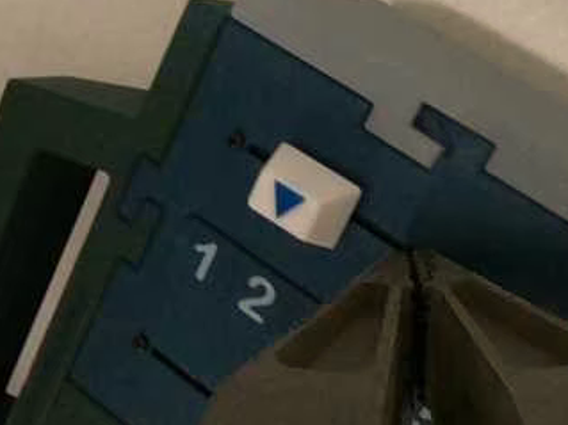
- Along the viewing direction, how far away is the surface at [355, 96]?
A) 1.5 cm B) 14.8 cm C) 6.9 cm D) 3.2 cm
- B) 14.8 cm
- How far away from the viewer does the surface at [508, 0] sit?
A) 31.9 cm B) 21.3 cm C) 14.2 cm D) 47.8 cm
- B) 21.3 cm
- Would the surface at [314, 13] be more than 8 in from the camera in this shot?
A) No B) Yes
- A) No
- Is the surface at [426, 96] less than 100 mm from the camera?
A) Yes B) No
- B) No
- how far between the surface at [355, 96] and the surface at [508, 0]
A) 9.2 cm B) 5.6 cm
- A) 9.2 cm
